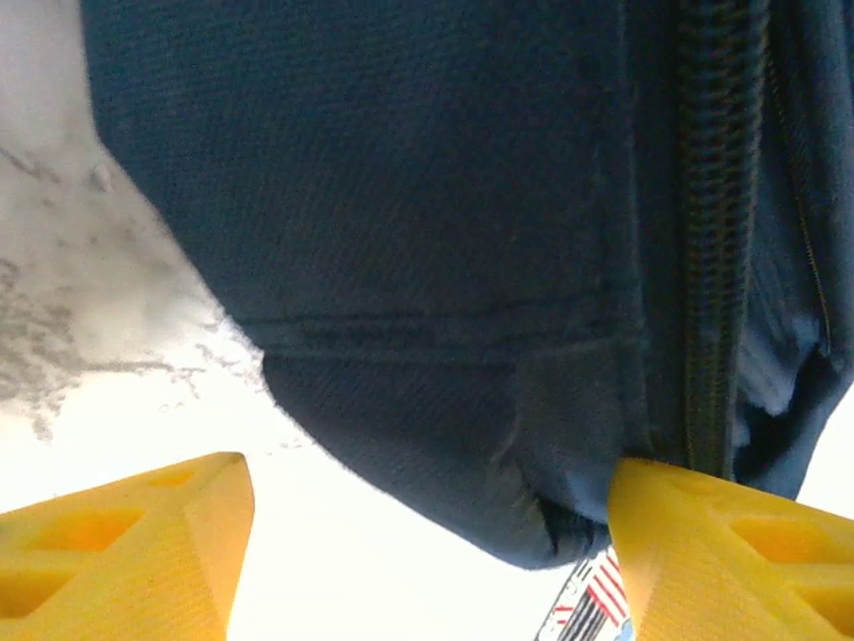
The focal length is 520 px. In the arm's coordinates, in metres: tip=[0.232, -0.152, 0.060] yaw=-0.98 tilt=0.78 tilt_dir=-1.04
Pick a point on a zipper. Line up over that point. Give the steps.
Zipper: at (710, 214)
Spot straight below the gripper: (430, 481)
Gap right in the picture ≈ 0.026 m
Gap up in the picture ≈ 0.051 m
Picture right, in the arm's axes = (cos(yaw), sin(yaw)) = (cos(-0.98), sin(-0.98)) = (0.557, -0.830)
Picture up, in the arm's axes = (-sin(yaw), cos(yaw)) = (0.830, 0.557)
Move = gap right × picture right + gap up × picture up = 0.026 × (0.557, -0.830) + 0.051 × (0.830, 0.557) = (0.057, 0.007) m
Target = tip + move = (0.232, -0.152) + (0.057, 0.007) = (0.289, -0.145) m
Distance to move = √(0.057² + 0.007²) = 0.057 m
Lined up already (within 0.02 m)? 0.057 ≥ 0.02, so no
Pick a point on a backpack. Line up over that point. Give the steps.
Backpack: at (526, 246)
Spot straight below the gripper: (430, 481)
Gap right in the picture ≈ 0.006 m
Gap up in the picture ≈ 0.048 m
Picture right, in the arm's axes = (cos(yaw), sin(yaw)) = (cos(-0.98), sin(-0.98)) = (0.557, -0.830)
Picture up, in the arm's axes = (-sin(yaw), cos(yaw)) = (0.830, 0.557)
Move = gap right × picture right + gap up × picture up = 0.006 × (0.557, -0.830) + 0.048 × (0.830, 0.557) = (0.043, 0.022) m
Target = tip + move = (0.232, -0.152) + (0.043, 0.022) = (0.275, -0.130) m
Distance to move = √(0.043² + 0.022²) = 0.048 m
Lined up already (within 0.02 m)? 0.048 ≥ 0.02, so no
